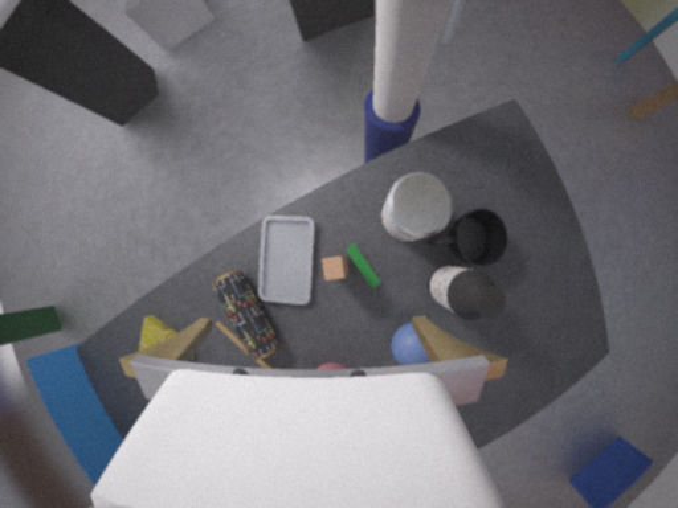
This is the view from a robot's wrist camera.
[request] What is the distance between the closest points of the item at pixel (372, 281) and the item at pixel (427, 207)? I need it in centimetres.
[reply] Approximately 5cm
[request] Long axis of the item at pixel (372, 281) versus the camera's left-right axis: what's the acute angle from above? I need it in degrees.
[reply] Approximately 56 degrees
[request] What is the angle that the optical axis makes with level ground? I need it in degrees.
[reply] Approximately 85 degrees
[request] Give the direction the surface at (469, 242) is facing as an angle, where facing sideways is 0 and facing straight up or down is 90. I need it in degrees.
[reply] Approximately 90 degrees
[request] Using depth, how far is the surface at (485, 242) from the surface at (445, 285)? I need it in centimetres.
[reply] Approximately 13cm
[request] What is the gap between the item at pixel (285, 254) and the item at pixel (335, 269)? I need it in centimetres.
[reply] Approximately 3cm
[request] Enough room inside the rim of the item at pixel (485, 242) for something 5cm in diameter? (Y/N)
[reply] Y
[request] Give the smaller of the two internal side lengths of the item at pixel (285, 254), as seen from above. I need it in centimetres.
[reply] Approximately 7cm
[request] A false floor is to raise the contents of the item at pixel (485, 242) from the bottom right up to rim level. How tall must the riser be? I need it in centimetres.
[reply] Approximately 6cm
